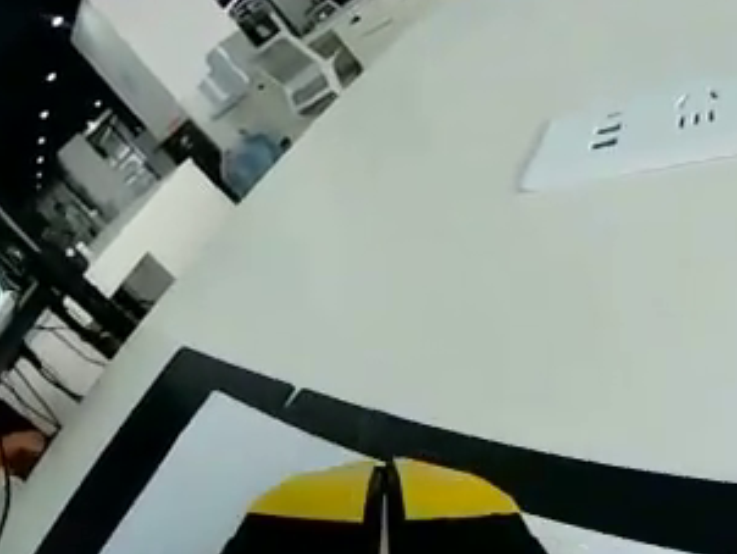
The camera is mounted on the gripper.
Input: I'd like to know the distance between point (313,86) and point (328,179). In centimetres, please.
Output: Around 281.7 centimetres.
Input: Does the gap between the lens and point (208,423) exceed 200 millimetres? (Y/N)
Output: Y.
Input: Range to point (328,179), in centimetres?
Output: Around 42.7 centimetres.
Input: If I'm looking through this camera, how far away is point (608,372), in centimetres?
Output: Around 12.4 centimetres.
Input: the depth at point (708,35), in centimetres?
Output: Around 19.1 centimetres.
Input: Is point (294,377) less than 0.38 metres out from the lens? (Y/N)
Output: Y.
